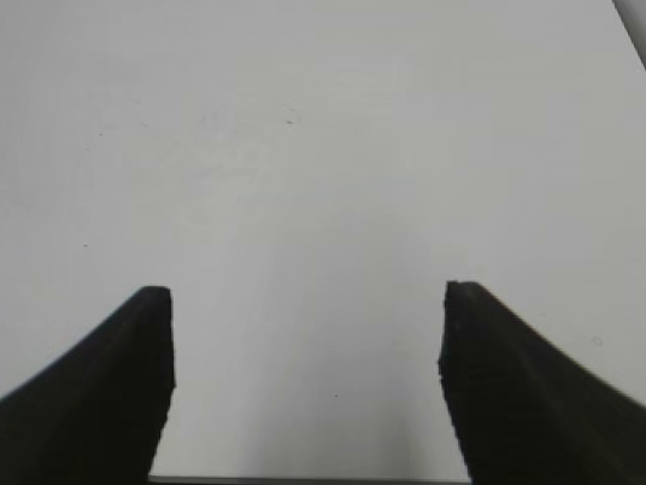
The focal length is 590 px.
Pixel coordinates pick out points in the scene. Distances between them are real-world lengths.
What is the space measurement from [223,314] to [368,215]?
0.407 ft

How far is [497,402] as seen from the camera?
0.315 feet

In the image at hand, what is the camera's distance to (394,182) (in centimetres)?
44.1

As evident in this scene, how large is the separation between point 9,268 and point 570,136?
1.391 ft

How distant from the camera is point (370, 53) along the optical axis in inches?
20.56

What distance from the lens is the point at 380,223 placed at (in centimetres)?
41.9

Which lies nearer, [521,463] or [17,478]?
[17,478]

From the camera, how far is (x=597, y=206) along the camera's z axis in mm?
435

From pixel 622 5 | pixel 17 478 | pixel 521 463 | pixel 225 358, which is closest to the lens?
pixel 17 478

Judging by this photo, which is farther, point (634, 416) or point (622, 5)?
point (622, 5)

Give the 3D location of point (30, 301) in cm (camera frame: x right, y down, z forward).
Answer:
(-18.3, 3.6, 37.5)

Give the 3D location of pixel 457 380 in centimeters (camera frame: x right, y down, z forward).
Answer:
(2.5, 2.6, 11.4)

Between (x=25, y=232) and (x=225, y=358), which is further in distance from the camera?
(x=25, y=232)

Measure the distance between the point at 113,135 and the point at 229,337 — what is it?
0.647 feet

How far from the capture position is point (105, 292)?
1.249 ft

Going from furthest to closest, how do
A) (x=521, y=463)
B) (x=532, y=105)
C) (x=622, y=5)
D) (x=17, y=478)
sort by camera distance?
(x=622, y=5) > (x=532, y=105) > (x=521, y=463) > (x=17, y=478)

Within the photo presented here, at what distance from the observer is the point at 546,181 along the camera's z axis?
1.465ft

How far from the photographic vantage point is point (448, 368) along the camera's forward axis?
0.12 metres

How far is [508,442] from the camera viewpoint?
0.302 feet

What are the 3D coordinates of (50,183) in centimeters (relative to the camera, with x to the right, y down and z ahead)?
(-19.8, -4.3, 42.8)

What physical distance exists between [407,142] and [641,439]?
40.8 cm

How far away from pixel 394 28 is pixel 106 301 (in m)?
0.35

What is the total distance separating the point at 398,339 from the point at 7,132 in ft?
1.10
